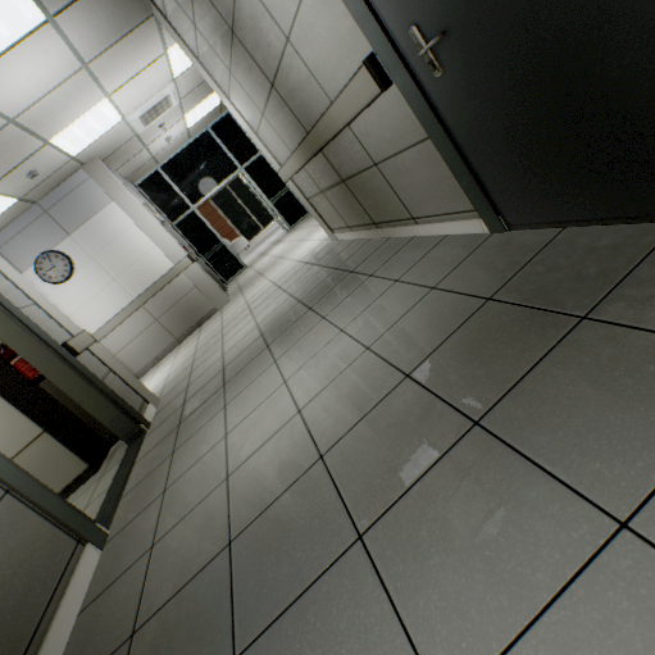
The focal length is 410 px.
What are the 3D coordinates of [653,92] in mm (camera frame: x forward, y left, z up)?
(1135, -939, 677)

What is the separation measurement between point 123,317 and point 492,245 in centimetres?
704

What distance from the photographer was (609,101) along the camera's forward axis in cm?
125

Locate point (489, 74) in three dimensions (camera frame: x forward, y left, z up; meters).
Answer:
(1.55, -0.63, 0.98)

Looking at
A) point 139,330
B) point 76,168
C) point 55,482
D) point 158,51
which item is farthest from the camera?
point 139,330

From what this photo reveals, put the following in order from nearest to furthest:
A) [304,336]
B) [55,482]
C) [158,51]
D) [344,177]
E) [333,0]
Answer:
[333,0]
[304,336]
[344,177]
[55,482]
[158,51]

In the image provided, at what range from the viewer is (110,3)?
157 inches

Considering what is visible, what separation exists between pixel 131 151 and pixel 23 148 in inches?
121

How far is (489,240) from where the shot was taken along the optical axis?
227 centimetres

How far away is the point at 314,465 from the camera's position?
1.72 meters

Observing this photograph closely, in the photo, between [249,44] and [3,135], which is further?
[3,135]

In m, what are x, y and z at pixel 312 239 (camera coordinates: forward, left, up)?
(7.11, 0.26, 1.55)

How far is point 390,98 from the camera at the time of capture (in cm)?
220

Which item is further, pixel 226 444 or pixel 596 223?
pixel 226 444

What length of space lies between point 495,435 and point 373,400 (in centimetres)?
66

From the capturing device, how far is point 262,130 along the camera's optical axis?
4.62 m

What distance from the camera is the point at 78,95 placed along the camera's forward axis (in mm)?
4990

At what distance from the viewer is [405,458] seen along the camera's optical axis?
139 centimetres

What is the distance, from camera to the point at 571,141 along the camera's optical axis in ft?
4.82

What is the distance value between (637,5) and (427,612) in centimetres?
160

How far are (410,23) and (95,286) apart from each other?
23.8 feet

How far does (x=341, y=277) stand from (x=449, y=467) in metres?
2.70

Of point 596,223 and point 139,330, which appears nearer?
point 596,223
